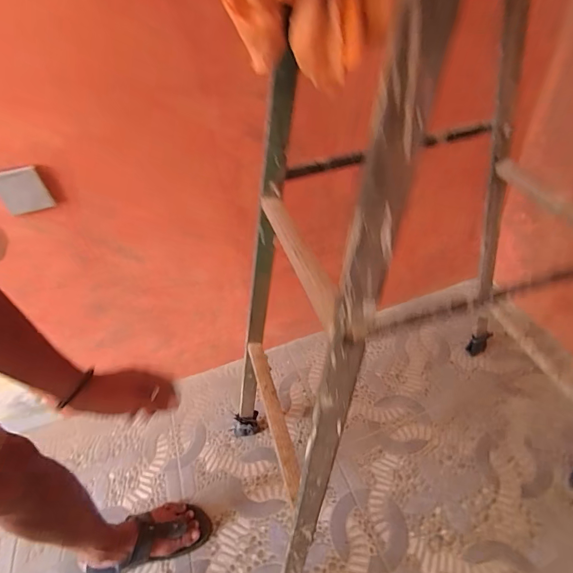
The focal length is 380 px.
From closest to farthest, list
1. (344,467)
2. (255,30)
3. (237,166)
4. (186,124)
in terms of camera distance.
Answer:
(255,30) < (186,124) < (237,166) < (344,467)

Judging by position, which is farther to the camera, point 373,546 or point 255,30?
point 373,546

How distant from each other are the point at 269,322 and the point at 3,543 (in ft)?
2.77

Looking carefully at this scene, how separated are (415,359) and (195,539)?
762 mm

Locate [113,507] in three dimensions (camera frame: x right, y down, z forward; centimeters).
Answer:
(-43.1, 55.3, 94.8)

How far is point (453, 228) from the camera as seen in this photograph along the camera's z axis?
1.13 meters

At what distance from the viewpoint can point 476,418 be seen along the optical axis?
100.5cm

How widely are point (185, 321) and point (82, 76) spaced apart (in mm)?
602

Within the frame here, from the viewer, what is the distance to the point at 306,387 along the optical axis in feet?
3.75

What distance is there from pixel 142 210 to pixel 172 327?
13.97 inches

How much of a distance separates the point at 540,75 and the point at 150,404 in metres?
1.15

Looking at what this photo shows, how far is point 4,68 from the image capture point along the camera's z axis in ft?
2.14

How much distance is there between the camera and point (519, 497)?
85.3 cm

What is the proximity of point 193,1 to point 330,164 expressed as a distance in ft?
1.17

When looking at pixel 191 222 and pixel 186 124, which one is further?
pixel 191 222

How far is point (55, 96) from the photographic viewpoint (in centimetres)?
69.1

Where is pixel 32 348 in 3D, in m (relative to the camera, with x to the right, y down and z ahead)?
(-0.312, 0.077, 0.477)

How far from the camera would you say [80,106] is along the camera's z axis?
709 mm

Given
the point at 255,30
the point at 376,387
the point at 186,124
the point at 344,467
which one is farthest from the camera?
the point at 376,387

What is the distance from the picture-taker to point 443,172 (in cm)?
101.0

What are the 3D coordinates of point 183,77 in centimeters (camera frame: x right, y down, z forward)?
(-18.9, -38.4, 72.4)

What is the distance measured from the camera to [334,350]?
0.34 m

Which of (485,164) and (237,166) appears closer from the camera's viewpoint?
(237,166)
